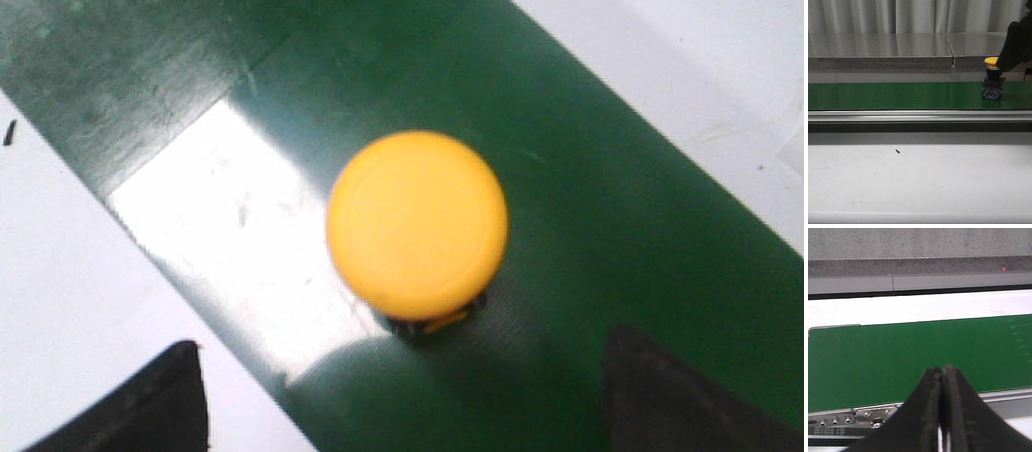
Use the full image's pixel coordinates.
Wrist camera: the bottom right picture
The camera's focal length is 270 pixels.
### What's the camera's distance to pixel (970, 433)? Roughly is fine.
About 0.07 m

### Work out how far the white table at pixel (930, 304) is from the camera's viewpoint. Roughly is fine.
About 0.60 m

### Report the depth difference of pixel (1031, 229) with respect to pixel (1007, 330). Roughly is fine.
About 0.24 m

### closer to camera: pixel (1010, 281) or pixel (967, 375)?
Pixel (967, 375)

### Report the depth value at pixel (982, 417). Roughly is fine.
About 0.07 m

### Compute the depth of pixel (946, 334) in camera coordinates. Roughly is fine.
About 0.43 m

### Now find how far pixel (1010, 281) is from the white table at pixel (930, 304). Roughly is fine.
About 0.21 m

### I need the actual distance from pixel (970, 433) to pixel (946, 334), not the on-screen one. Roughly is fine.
About 0.36 m

